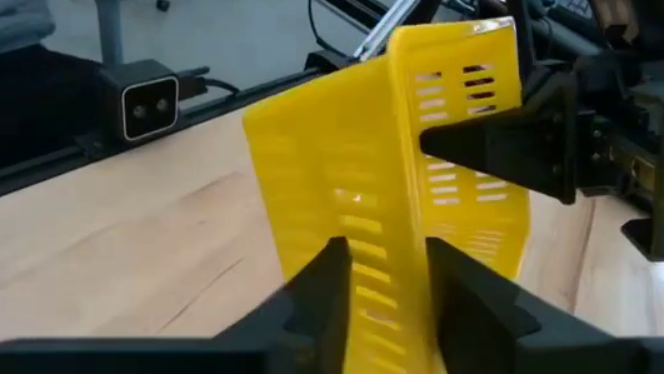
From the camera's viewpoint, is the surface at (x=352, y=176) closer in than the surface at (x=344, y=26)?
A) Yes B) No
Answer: A
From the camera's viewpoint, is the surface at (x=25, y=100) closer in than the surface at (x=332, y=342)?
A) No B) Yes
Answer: A
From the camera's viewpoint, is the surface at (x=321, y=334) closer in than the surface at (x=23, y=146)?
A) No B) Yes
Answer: B
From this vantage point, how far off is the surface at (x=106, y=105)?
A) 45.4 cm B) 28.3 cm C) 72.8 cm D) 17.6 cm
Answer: B
